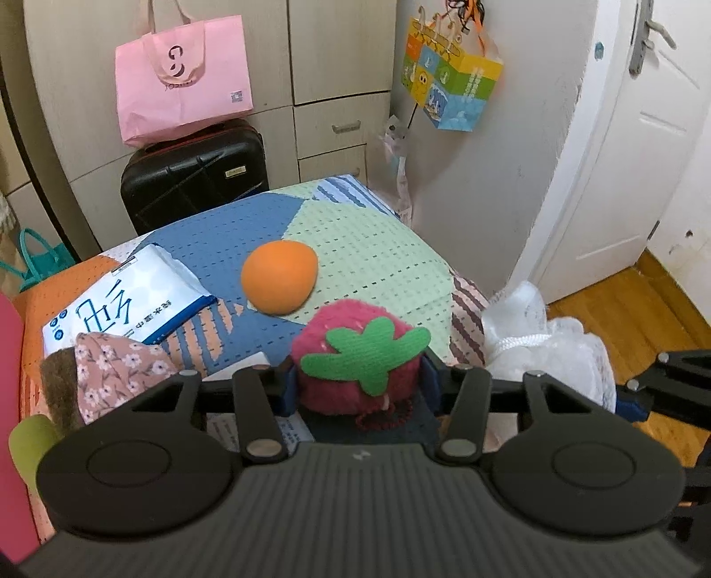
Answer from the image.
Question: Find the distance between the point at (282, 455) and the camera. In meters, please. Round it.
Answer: 0.06 m

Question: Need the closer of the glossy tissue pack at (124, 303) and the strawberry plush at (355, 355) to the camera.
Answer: the strawberry plush

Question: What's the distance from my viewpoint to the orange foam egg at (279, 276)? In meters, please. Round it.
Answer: 0.17 m

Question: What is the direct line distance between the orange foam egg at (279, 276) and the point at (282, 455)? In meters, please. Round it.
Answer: 0.12 m

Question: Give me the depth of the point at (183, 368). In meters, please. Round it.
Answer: 0.16 m

